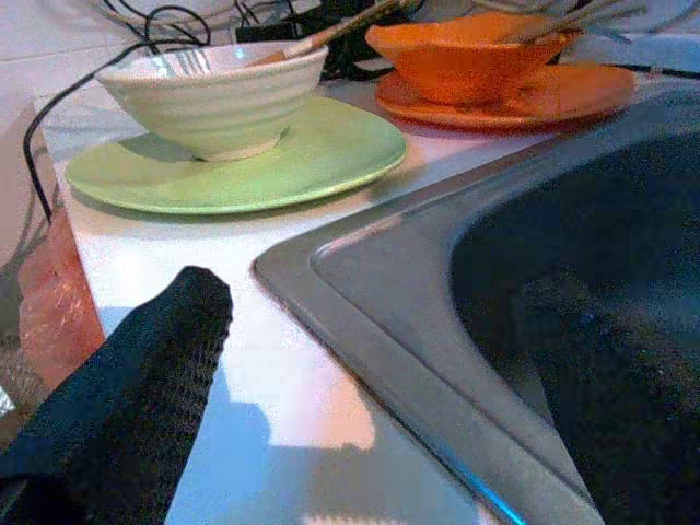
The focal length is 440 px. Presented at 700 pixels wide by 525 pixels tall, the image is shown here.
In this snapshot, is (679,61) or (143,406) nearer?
(143,406)

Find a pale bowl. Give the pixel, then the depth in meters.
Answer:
(213, 98), 0.264 meters

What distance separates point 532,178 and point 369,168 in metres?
0.101

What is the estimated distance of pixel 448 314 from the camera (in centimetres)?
17.5

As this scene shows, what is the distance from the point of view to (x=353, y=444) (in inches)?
5.01

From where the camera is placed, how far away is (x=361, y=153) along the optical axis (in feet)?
0.997

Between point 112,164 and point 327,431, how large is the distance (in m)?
0.280

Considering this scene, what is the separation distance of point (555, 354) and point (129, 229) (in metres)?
0.243

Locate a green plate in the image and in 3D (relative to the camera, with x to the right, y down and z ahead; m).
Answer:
[327,152], at (-0.015, -0.073, 0.312)

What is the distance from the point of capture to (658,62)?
1.405 feet

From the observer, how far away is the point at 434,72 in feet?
1.180

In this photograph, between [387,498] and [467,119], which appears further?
[467,119]

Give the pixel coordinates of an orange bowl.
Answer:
(469, 61)

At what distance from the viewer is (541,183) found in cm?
27.1

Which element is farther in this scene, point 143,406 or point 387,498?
point 387,498

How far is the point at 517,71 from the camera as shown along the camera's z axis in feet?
1.163

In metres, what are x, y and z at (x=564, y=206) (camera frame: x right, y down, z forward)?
(0.145, -0.033, 0.291)

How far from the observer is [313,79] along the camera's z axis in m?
0.297

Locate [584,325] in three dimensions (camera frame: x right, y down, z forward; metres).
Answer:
(0.042, 0.012, 0.077)

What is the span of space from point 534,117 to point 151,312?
31.5 centimetres
